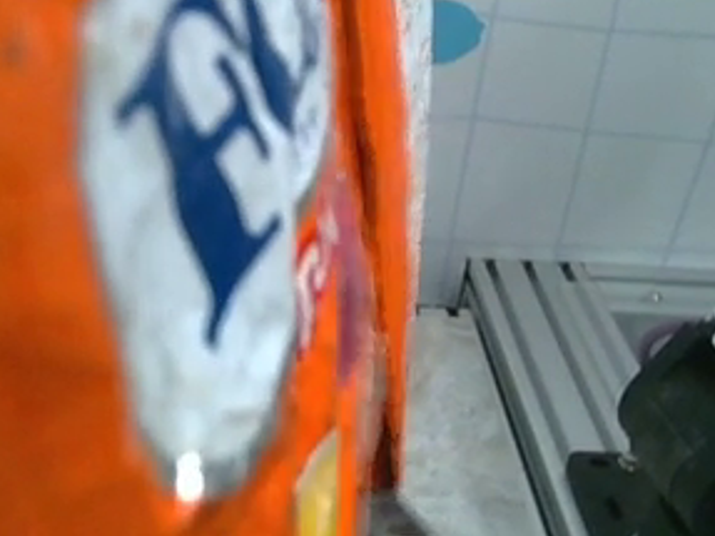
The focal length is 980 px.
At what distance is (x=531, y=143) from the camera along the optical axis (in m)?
0.736

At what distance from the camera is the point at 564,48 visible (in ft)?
2.292

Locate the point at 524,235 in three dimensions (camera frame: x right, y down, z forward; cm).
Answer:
(12.6, -2.6, 77.8)

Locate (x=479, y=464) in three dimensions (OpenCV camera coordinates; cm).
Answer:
(6.9, 11.5, 59.7)

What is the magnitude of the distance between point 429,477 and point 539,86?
0.294 meters

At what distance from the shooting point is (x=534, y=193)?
0.759 m

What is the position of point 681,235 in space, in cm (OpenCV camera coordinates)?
(24.6, -2.6, 79.5)

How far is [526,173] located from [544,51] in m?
0.095

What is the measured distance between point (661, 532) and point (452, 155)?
327mm

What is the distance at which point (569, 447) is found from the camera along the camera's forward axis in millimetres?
620

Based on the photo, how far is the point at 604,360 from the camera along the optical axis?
27.39 inches

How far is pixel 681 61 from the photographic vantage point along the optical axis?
71.5 centimetres

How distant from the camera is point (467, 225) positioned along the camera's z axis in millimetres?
767

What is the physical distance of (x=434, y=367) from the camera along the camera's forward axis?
668mm

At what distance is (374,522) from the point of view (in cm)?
8.8
